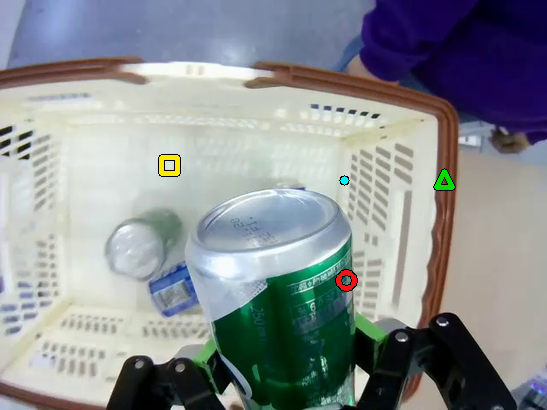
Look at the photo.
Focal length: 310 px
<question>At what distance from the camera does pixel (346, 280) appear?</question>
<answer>~0.101 metres.</answer>
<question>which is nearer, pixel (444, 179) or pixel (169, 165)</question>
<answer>Pixel (444, 179).</answer>
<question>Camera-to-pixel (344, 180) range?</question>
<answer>~0.390 metres.</answer>
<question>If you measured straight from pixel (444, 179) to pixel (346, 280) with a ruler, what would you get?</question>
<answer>~0.168 metres.</answer>
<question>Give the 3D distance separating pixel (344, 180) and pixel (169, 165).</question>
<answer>~0.219 metres.</answer>
